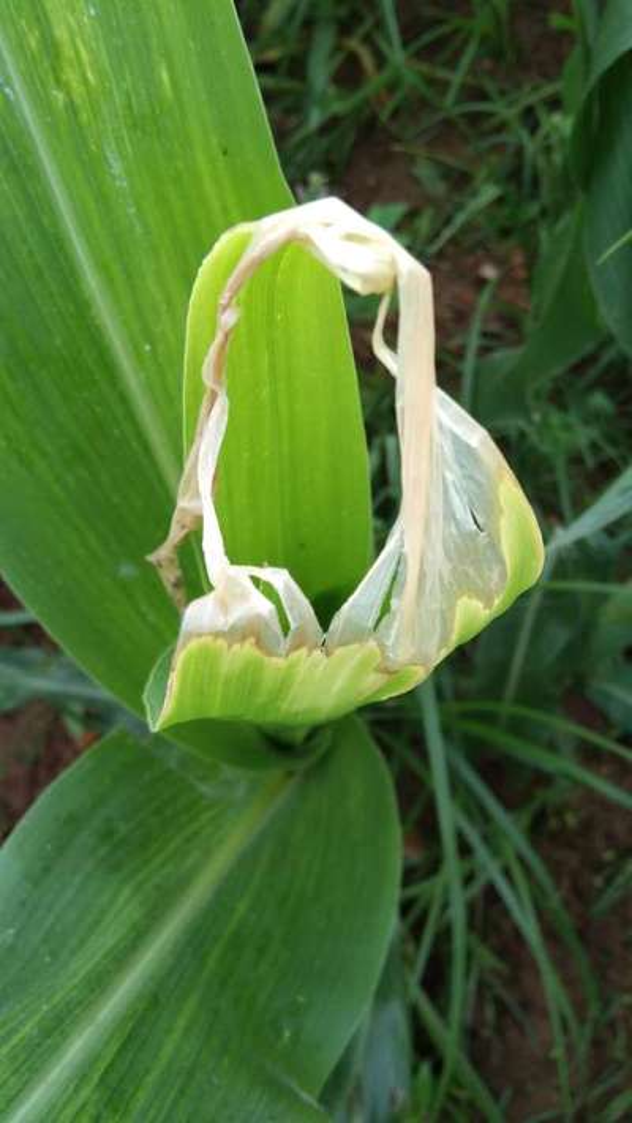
How far away does the white bleached leaf tissue at (419, 555) sit from the point where this was shot in cm? Leave out the unit. 41.3
As seen in the photo, which lies farther from the camera: the point at (466, 552) or the point at (18, 457)? point at (18, 457)
What's the distance from my viewpoint to the point at (19, 545) in cm? Leave out the unit. 55.0
How far is the point at (313, 332) from where the picture was taken in cm? Leave out the unit. 49.4
If I drew a straight line from the point at (313, 332) to the white bleached leaf tissue at (419, 555), how long would it be in cm? Leave out the unit. 10.3
Please give distance of the point at (466, 552) from the point at (18, 457). I need it in cm. Leave out the unit. 17.1
